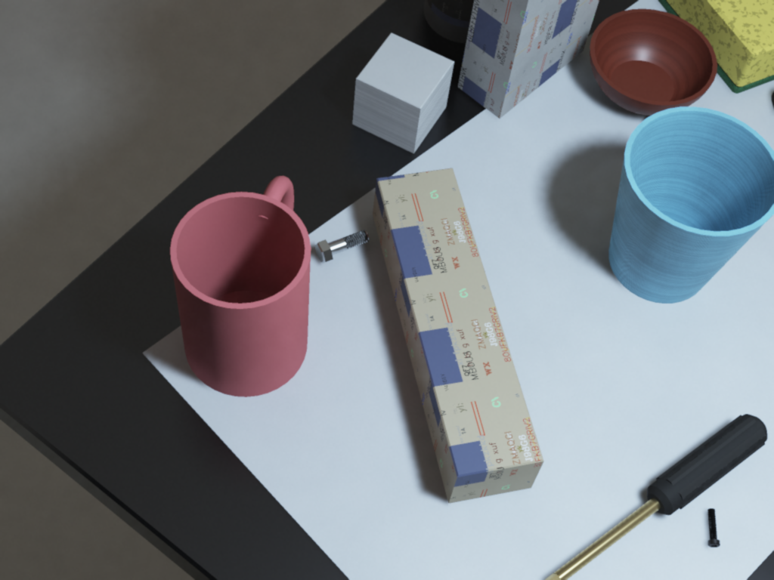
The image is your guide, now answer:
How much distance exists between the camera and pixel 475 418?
1.997ft

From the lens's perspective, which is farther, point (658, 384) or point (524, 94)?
point (524, 94)

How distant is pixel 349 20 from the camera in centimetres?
185.9

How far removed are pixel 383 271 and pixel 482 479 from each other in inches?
5.97

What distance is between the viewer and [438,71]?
0.723 metres

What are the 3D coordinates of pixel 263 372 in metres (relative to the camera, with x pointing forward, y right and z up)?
(0.627, -0.066, -0.044)

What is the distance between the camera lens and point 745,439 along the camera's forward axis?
635 mm

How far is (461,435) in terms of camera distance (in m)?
0.603

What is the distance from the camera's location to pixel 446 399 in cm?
61.3

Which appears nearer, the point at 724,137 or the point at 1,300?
the point at 724,137

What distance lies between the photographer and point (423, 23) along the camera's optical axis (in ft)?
2.637

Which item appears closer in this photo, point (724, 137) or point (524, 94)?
point (724, 137)

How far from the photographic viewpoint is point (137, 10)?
72.28 inches

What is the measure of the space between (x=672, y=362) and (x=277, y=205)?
0.818ft

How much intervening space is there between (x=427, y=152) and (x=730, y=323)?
21.3 cm

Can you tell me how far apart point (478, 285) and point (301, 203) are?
0.133m

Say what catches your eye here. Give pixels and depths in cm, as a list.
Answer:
- screwdriver (682, 483): 61.9 cm
- mug (243, 269): 65.8 cm

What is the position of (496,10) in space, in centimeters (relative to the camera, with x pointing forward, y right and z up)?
(69.8, 6.5, 16.6)
